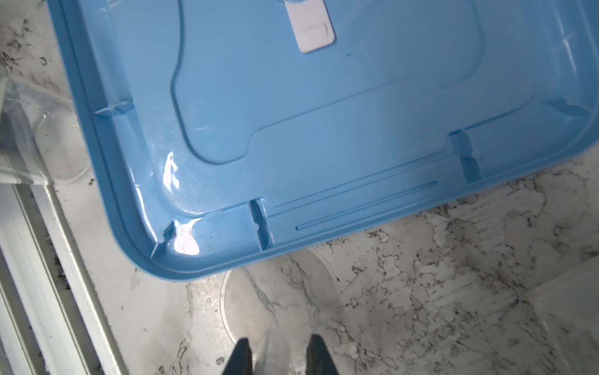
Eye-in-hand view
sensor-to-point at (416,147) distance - 14.8 cm
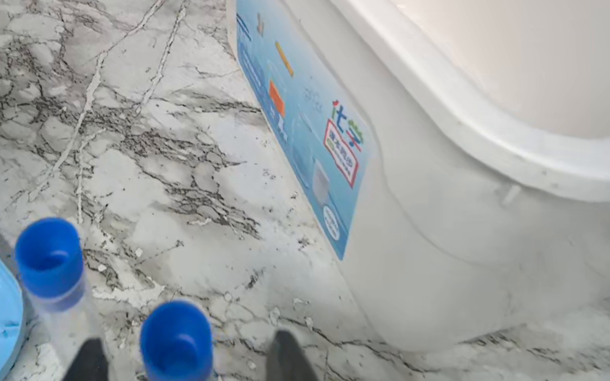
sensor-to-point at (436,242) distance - 20.2 cm
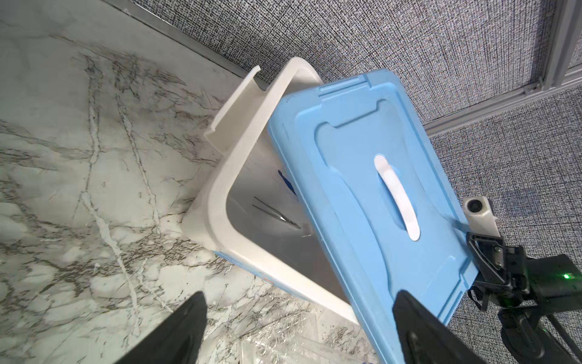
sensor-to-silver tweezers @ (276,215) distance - 38.0 cm
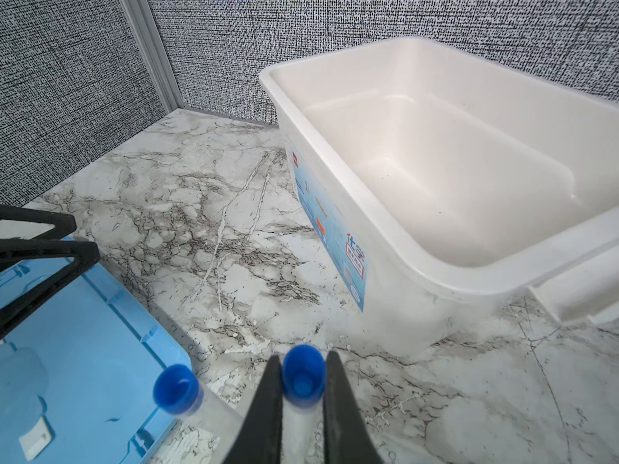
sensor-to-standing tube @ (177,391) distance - 10.8 cm
